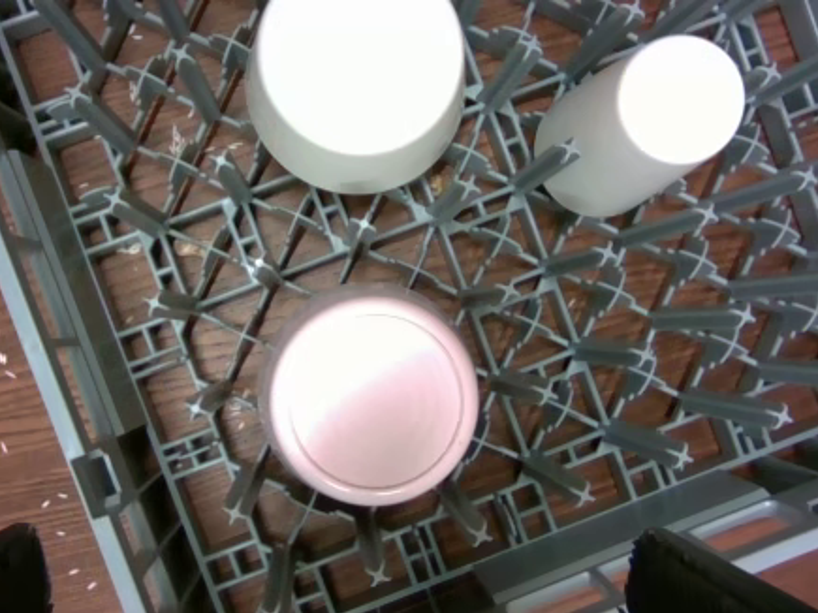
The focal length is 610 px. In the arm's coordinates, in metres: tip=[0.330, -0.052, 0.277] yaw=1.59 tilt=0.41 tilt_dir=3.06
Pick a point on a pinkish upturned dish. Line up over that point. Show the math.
Pinkish upturned dish: at (375, 399)
Spot straight below the gripper: (317, 402)
Gap right in the image ≈ 0.026 m
Gap up in the image ≈ 0.002 m
Image right, in the arm's axes = (cos(yaw), sin(yaw)) = (cos(1.59), sin(1.59)) = (-0.019, 1.000)
Image up, in the arm's axes = (-sin(yaw), cos(yaw)) = (-1.000, -0.019)
Move = gap right * image right + gap up * image up = 0.026 * (-0.019, 1.000) + 0.002 * (-1.000, -0.019) = (-0.002, 0.026) m
Goal = tip + move = (0.330, -0.052) + (-0.002, 0.026) = (0.328, -0.026) m
Length of the move = sqrt((-0.002)^2 + 0.026^2) = 0.026 m
Already lined up (within 0.02 m)? 0.026 >= 0.02, so no
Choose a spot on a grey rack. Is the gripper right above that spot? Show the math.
Grey rack: at (115, 469)
Spot straight below the gripper: (317, 402)
Gap right in the image ≈ -0.100 m
Gap up in the image ≈ -0.037 m
Image right, in the arm's axes = (cos(yaw), sin(yaw)) = (cos(1.59), sin(1.59)) = (-0.019, 1.000)
Image up, in the arm's axes = (-sin(yaw), cos(yaw)) = (-1.000, -0.019)
Move = gap right * image right + gap up * image up = -0.100 * (-0.019, 1.000) + (-0.037) * (-1.000, -0.019) = (0.039, -0.099) m
Goal = tip + move = (0.330, -0.052) + (0.039, -0.099) = (0.369, -0.151) m
Length of the move = sqrt(0.039^2 + (-0.099)^2) = 0.106 m
Lined up (within 0.02 m)? 0.106 >= 0.02, so no
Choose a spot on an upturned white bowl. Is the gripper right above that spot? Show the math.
Upturned white bowl: at (360, 85)
Spot straight below the gripper: (317, 402)
Gap right in the image ≈ 0.018 m
Gap up in the image ≈ 0.147 m
Image right, in the arm's axes = (cos(yaw), sin(yaw)) = (cos(1.59), sin(1.59)) = (-0.019, 1.000)
Image up, in the arm's axes = (-sin(yaw), cos(yaw)) = (-1.000, -0.019)
Move = gap right * image right + gap up * image up = 0.018 * (-0.019, 1.000) + 0.147 * (-1.000, -0.019) = (-0.147, 0.015) m
Goal = tip + move = (0.330, -0.052) + (-0.147, 0.015) = (0.183, -0.037) m
Length of the move = sqrt((-0.147)^2 + 0.015^2) = 0.148 m
Lined up (within 0.02 m)? 0.148 >= 0.02, so no
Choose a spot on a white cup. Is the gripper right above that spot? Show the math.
White cup: at (642, 113)
Spot straight below the gripper: (317, 402)
Gap right in the image ≈ 0.137 m
Gap up in the image ≈ 0.128 m
Image right, in the arm's axes = (cos(yaw), sin(yaw)) = (cos(1.59), sin(1.59)) = (-0.019, 1.000)
Image up, in the arm's axes = (-sin(yaw), cos(yaw)) = (-1.000, -0.019)
Move = gap right * image right + gap up * image up = 0.137 * (-0.019, 1.000) + 0.128 * (-1.000, -0.019) = (-0.131, 0.135) m
Goal = tip + move = (0.330, -0.052) + (-0.131, 0.135) = (0.199, 0.083) m
Length of the move = sqrt((-0.131)^2 + 0.135^2) = 0.188 m
Lined up (within 0.02 m)? 0.188 >= 0.02, so no
